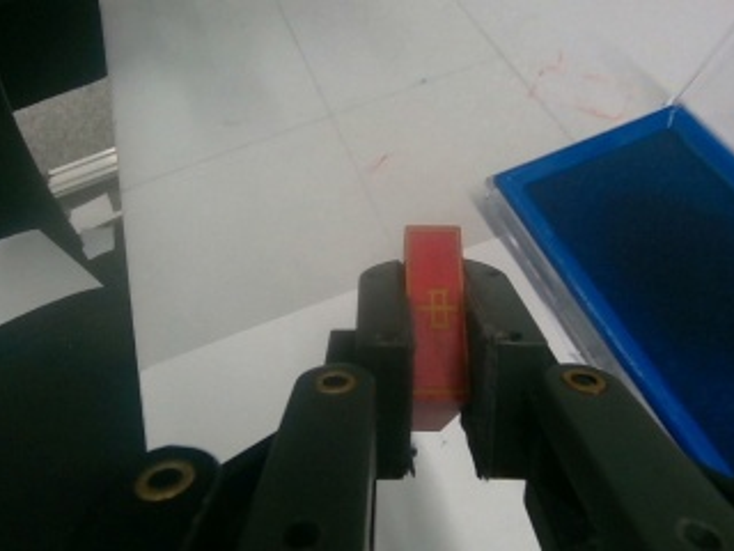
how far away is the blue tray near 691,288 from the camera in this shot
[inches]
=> Around 6.1 in.
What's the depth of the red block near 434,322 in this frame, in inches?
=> Estimated at 3.5 in.
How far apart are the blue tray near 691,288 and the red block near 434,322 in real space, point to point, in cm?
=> roughly 11.4 cm
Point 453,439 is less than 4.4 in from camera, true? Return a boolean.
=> false
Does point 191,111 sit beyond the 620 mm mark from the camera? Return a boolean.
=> false
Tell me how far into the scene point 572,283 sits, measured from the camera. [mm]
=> 162 mm, roughly.
